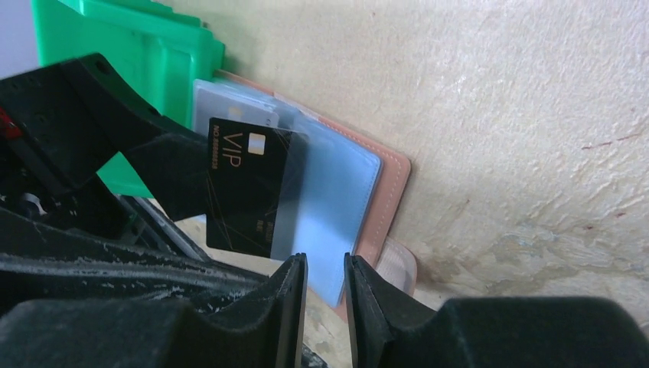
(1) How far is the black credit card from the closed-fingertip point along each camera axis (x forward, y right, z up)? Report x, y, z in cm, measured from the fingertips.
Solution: (3.1, -4.1, 4.5)
